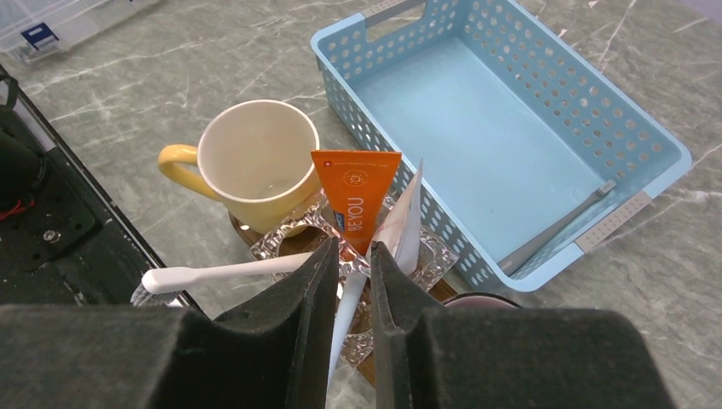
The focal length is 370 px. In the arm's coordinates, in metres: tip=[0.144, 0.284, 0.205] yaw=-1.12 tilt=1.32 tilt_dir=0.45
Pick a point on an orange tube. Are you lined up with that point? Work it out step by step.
Orange tube: at (357, 172)
Spot straight below the gripper: (360, 296)
Offset right in the image ~ -0.001 m
Offset up in the image ~ 0.054 m
Image right, in the arm's axes = (cos(yaw), sin(yaw)) = (cos(-1.12), sin(-1.12)) = (0.436, -0.900)
Image up, in the arm's axes = (-sin(yaw), cos(yaw)) = (0.900, 0.436)
Move = offset right * image right + offset up * image up = -0.001 * (0.436, -0.900) + 0.054 * (0.900, 0.436) = (0.048, 0.024) m
New position = tip + move = (0.144, 0.284) + (0.048, 0.024) = (0.192, 0.308) m
Distance to move = sqrt(0.048**2 + 0.024**2) = 0.054 m
Lined up (within 0.02 m)? 0.054 >= 0.02, so no
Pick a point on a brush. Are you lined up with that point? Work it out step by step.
Brush: at (169, 280)
Spot straight below the gripper: (360, 296)
Offset right in the image ~ -0.075 m
Offset up in the image ~ -0.012 m, after correcting for the viewing angle (in raw pixels, the point is above the landing spot)
Image right, in the arm's axes = (cos(yaw), sin(yaw)) = (cos(-1.12), sin(-1.12)) = (0.436, -0.900)
Image up, in the arm's axes = (-sin(yaw), cos(yaw)) = (0.900, 0.436)
Move = offset right * image right + offset up * image up = -0.075 * (0.436, -0.900) + (-0.012) * (0.900, 0.436) = (-0.043, 0.062) m
New position = tip + move = (0.144, 0.284) + (-0.043, 0.062) = (0.101, 0.346) m
Distance to move = sqrt((-0.043)**2 + 0.062**2) = 0.075 m
Lined up (within 0.02 m)? 0.075 >= 0.02, so no
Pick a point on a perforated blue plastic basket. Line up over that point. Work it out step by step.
Perforated blue plastic basket: at (467, 93)
Spot straight below the gripper: (360, 296)
Offset right in the image ~ 0.120 m
Offset up in the image ~ 0.253 m
Image right, in the arm's axes = (cos(yaw), sin(yaw)) = (cos(-1.12), sin(-1.12)) = (0.436, -0.900)
Image up, in the arm's axes = (-sin(yaw), cos(yaw)) = (0.900, 0.436)
Move = offset right * image right + offset up * image up = 0.120 * (0.436, -0.900) + 0.253 * (0.900, 0.436) = (0.280, 0.002) m
New position = tip + move = (0.144, 0.284) + (0.280, 0.002) = (0.424, 0.286) m
Distance to move = sqrt(0.280**2 + 0.002**2) = 0.280 m
Already lined up (within 0.02 m)? 0.280 >= 0.02, so no
